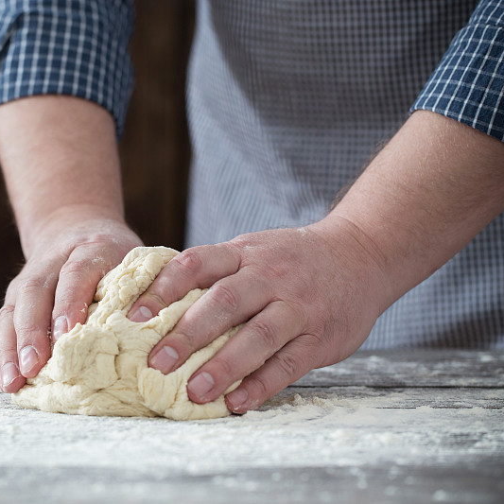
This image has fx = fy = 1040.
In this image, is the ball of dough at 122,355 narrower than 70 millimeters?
No

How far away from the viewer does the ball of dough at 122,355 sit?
Maybe 81.0 centimeters.

